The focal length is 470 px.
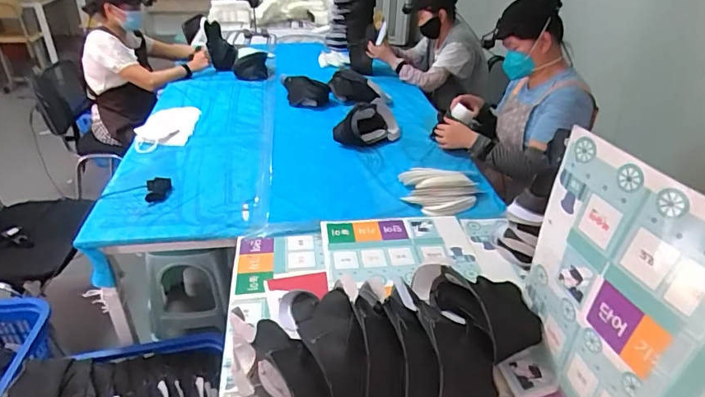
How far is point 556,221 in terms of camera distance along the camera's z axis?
0.803 metres

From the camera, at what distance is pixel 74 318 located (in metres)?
2.022

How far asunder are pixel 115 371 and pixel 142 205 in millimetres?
471

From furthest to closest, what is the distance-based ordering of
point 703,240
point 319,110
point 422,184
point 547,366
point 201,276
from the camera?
point 201,276 > point 319,110 > point 422,184 > point 547,366 > point 703,240

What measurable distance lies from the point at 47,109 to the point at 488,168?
7.200ft

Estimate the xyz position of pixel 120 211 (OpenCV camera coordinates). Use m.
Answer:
(-0.667, 0.036, 1.380)

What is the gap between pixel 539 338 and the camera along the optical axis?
2.957 feet

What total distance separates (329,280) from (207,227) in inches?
15.46

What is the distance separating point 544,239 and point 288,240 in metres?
0.665

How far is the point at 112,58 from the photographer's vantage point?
7.331 ft

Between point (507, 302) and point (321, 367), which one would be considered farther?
point (507, 302)

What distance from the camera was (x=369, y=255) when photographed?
3.896 feet

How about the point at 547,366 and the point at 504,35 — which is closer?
the point at 547,366

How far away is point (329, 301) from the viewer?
92.4 cm

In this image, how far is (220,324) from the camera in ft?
6.085

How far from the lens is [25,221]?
184.1 centimetres

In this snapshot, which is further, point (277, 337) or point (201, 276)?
point (201, 276)

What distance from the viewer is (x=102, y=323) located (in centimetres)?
203.1

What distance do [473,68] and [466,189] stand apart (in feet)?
3.343

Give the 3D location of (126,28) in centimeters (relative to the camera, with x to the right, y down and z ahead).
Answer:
(-113.0, -85.1, 238.4)

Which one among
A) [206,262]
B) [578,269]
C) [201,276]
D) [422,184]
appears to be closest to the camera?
[578,269]

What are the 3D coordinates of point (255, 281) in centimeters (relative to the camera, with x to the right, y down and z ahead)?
(-23.0, 19.7, 113.6)

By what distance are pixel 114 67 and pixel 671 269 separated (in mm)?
2355
